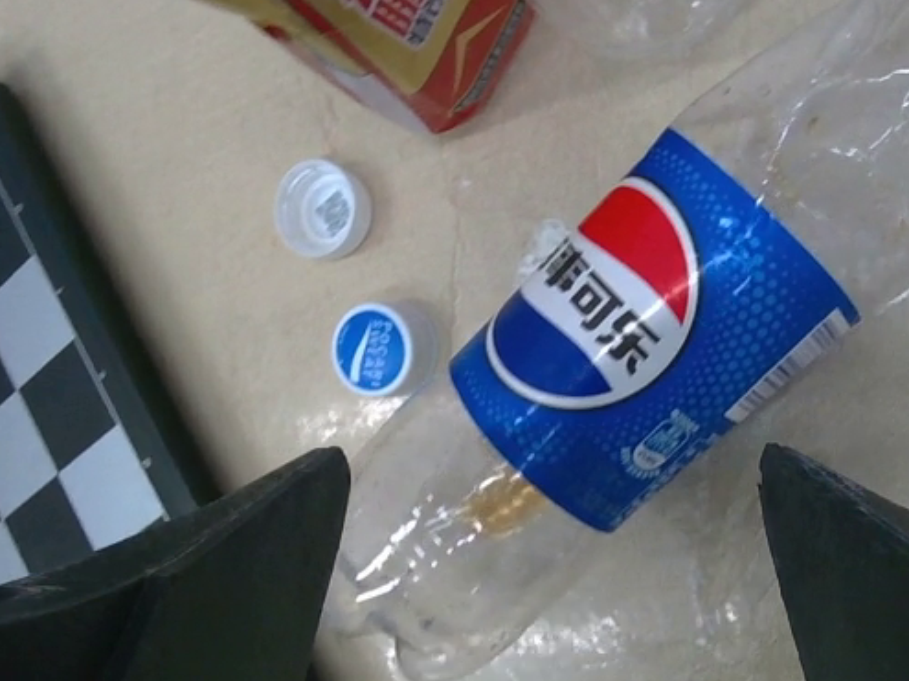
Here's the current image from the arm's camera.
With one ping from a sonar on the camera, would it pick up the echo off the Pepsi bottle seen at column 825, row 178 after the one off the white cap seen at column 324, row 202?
no

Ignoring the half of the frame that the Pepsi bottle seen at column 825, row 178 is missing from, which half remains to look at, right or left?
right

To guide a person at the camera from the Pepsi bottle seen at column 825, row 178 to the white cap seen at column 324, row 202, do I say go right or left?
left

